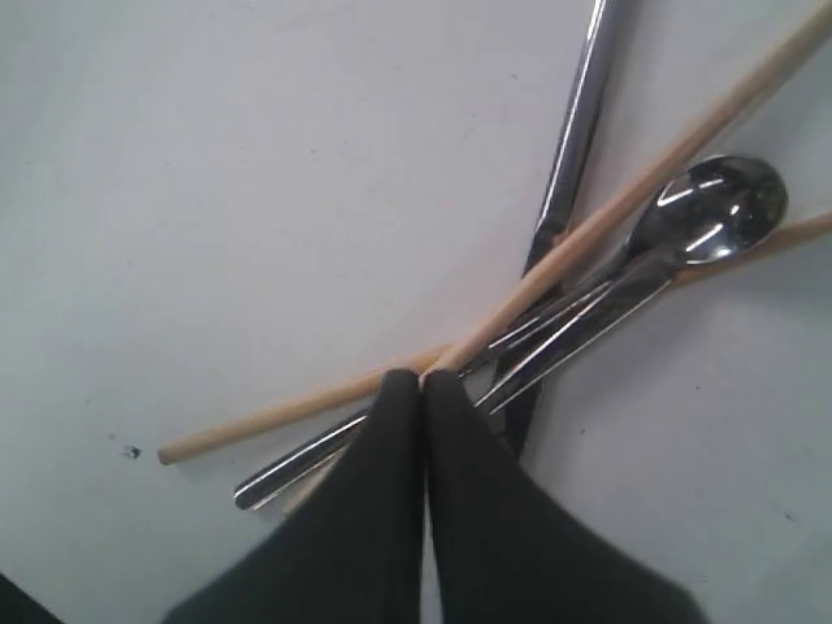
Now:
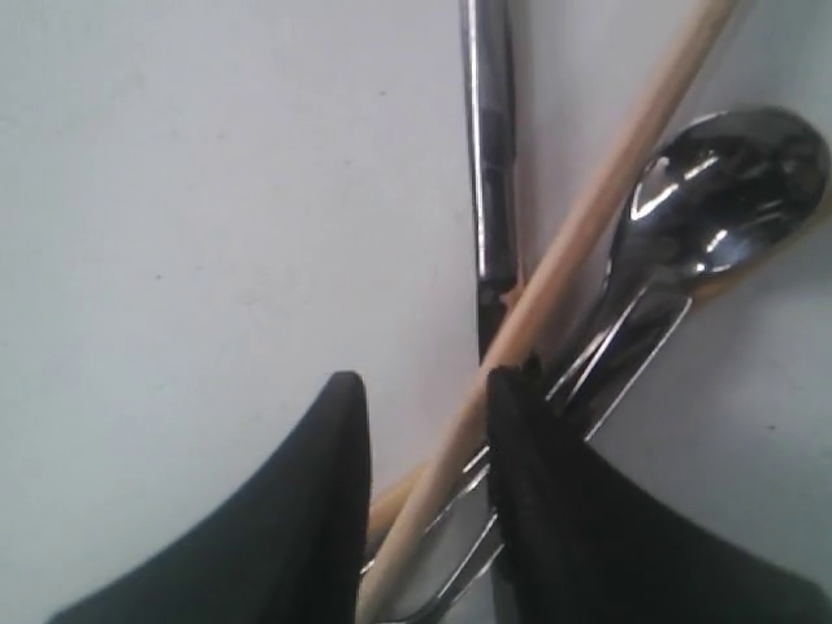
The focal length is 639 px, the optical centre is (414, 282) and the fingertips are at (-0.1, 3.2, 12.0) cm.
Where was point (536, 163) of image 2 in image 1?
[604, 152]
